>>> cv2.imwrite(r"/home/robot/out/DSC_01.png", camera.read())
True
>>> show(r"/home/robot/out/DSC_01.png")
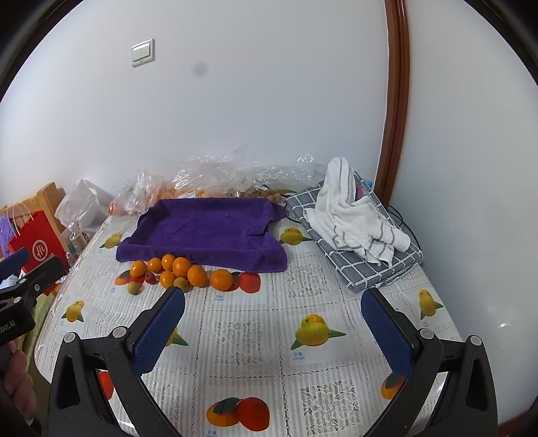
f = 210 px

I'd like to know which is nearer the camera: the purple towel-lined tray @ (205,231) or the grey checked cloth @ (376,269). The grey checked cloth
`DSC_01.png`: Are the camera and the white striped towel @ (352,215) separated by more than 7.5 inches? Yes
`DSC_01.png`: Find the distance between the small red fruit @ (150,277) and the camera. 13.8 inches
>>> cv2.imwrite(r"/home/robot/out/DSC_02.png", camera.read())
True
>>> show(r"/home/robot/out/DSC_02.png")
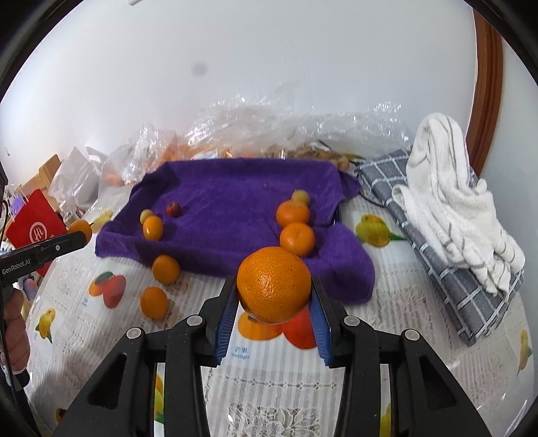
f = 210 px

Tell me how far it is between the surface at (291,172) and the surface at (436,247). 9.8 inches
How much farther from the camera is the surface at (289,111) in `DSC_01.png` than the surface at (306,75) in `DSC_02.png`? 8.3 inches
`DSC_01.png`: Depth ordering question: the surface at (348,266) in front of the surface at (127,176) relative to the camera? Yes
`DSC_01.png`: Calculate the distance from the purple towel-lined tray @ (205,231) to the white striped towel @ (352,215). 13.4 inches
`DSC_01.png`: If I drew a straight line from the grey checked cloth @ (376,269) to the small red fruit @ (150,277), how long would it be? 17.5 inches
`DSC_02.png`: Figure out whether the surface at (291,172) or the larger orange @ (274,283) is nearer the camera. The larger orange @ (274,283)
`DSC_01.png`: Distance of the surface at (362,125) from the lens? 21.9 inches
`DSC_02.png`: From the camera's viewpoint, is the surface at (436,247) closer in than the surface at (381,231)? Yes
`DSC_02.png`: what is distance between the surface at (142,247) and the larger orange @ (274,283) 8.1 inches
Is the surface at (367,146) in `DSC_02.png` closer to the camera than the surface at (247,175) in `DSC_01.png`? Yes
